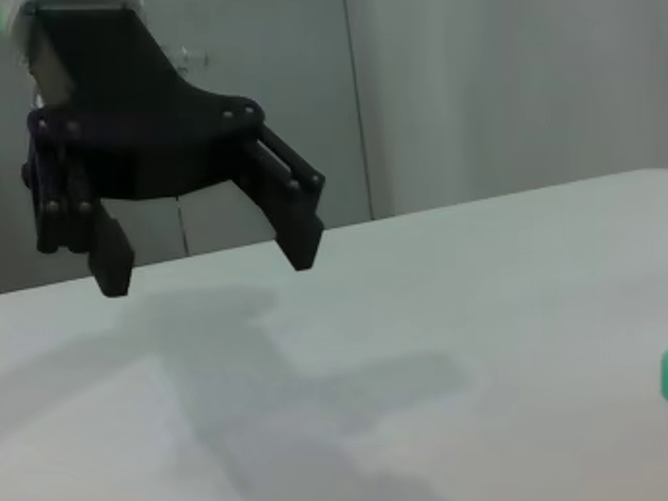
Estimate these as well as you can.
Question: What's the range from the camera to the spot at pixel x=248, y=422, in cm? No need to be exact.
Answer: 58cm.

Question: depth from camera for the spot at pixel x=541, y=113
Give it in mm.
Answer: 1253mm.

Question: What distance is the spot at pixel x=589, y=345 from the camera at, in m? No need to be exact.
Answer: 0.63m.

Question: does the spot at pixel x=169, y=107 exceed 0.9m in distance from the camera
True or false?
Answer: False.

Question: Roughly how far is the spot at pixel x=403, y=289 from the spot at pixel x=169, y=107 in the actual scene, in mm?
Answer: 337mm.

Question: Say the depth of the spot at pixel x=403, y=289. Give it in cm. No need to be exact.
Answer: 72cm.

